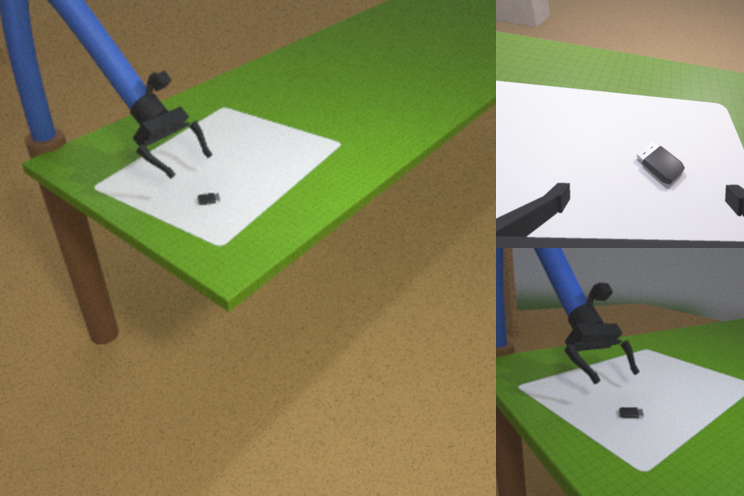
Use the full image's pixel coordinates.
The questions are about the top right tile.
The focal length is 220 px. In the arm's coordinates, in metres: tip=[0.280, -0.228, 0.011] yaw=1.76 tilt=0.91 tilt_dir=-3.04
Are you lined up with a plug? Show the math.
Plug: pixel (661, 163)
Spot straight below the gripper: (637, 218)
Error right in the picture ≈ 0.023 m
Error up in the picture ≈ 0.052 m
Picture right, in the arm's axes = (cos(yaw), sin(yaw)) = (cos(1.76), sin(1.76)) = (-0.188, 0.982)
Picture up, in the arm's axes = (-sin(yaw), cos(yaw)) = (-0.982, -0.188)
Move = error right × picture right + error up × picture up = 0.023 × (-0.188, 0.982) + 0.052 × (-0.982, -0.188) = (-0.055, 0.013) m
New position = tip + move = (0.280, -0.228) + (-0.055, 0.013) = (0.225, -0.215) m
Distance to move = √((-0.055)² + 0.013²) = 0.057 m
Lined up (within 0.02 m)? 0.057 ≥ 0.02, so no
